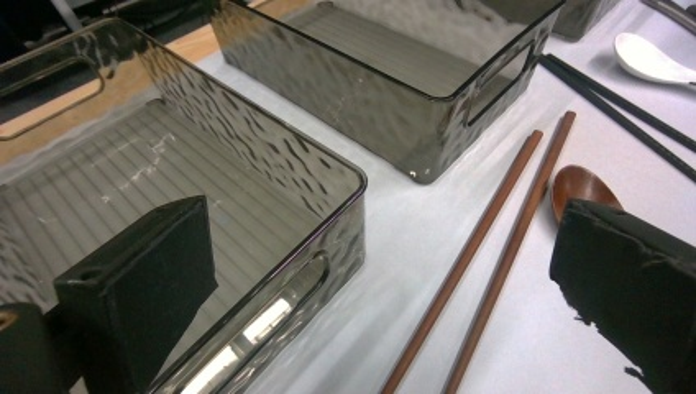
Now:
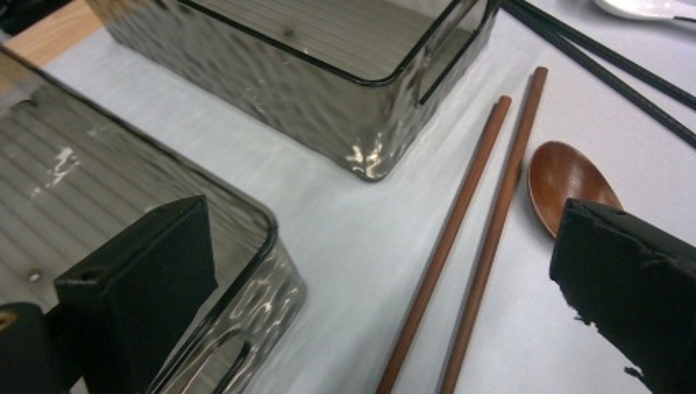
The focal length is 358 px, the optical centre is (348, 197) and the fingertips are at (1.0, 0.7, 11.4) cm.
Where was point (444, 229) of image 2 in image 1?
[479, 224]
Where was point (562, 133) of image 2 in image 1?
[584, 163]
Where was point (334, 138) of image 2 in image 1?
[397, 145]
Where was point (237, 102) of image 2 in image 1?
[320, 114]
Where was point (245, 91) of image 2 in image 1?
[330, 104]
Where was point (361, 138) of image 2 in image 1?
[421, 145]
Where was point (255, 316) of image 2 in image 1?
[337, 249]
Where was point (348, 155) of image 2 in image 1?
[407, 159]
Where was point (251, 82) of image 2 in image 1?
[338, 98]
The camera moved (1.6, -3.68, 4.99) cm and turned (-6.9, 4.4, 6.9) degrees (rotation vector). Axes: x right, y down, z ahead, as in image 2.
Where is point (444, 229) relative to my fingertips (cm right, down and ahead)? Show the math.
In image 1: (479, 224)
Lens distortion: small
With the camera's turn undone = (479, 224) rotated by (6.9, -4.4, -6.9) degrees = (448, 167)
Parallax in y = 167 - 229 = -62 px
Pixels from centre = 167 - 197 = -30 px
Depth = (focal length * move down - pixels from centre * move ahead) / parallax = (358 * (-3.68) - (-30) * 4.99) / (-62) = (-1317.44 - (-149.7)) / (-62) = -1167.74 / (-62) = 18.8 cm
Right of the camera = (x - centre x) * depth / focal length = (444 - 348) * 18.8 / 358 = 5.0 cm
Down from the camera = (y - centre y) * depth / focal length = (229 - 197) * 18.8 / 358 = 1.7 cm
From the fingertips = (right, down, depth) - fingertips = (5.0, 1.7, 18.8) - (1.0, 0.7, 11.4) = (4.0, 1.0, 7.4) cm
Between the fingers? no
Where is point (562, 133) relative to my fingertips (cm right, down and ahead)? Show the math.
In image 1: (584, 163)
Lens distortion: small
With the camera's turn undone = (584, 163) rotated by (6.9, -4.4, -6.9) degrees = (543, 95)
Parallax in y = 95 - 133 = -38 px
Pixels from centre = 95 - 197 = -102 px
Depth = (focal length * move down - pixels from centre * move ahead) / parallax = (358 * (-3.68) - (-102) * 4.99) / (-38) = (-1317.44 - (-508.98)) / (-38) = -808.46 / (-38) = 21.3 cm
Right of the camera ≈ 12.9 cm
Down from the camera ≈ -3.9 cm
From the fingertips = (right, down, depth) - fingertips = (12.9, -3.9, 21.3) - (1.0, 0.7, 11.4) = (11.9, -4.6, 9.9) cm
Between the fingers? no
